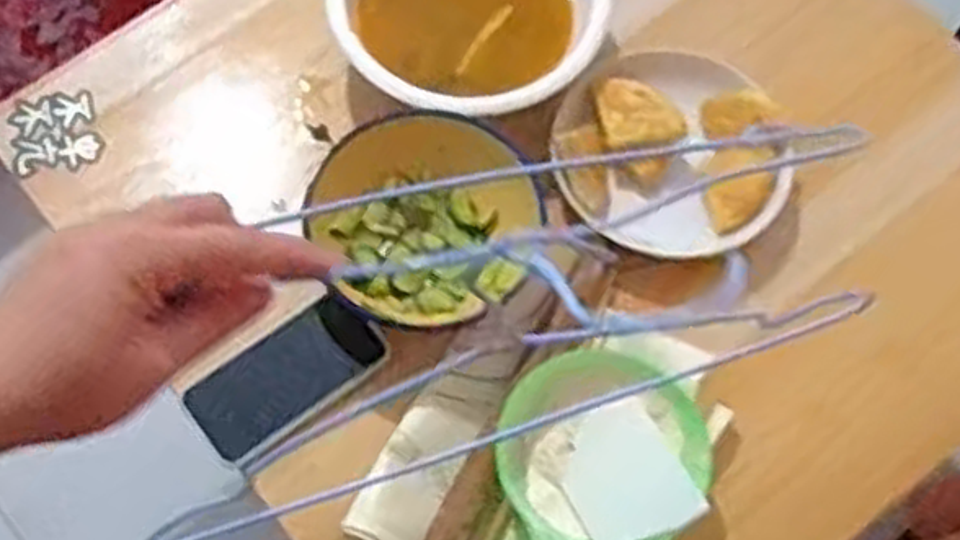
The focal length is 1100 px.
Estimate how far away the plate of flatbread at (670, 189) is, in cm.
87.6
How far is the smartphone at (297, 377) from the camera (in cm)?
82.1
